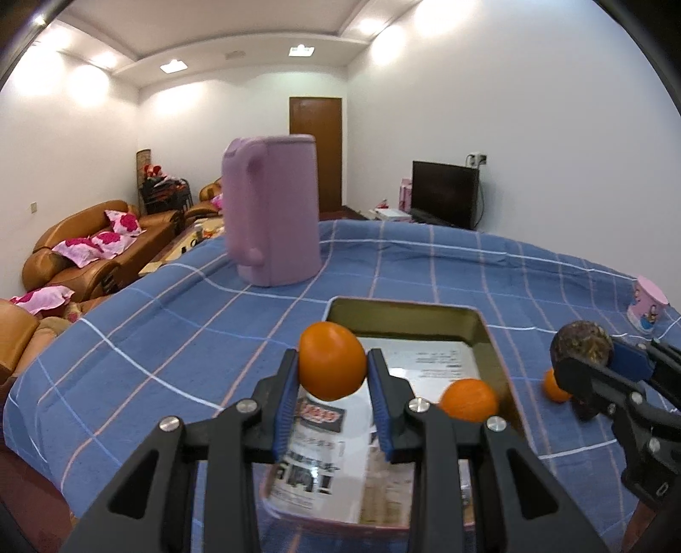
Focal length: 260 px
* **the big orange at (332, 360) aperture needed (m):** 0.030
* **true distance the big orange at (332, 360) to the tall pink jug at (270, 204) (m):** 0.269
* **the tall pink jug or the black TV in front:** tall pink jug
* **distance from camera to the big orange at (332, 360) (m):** 0.107
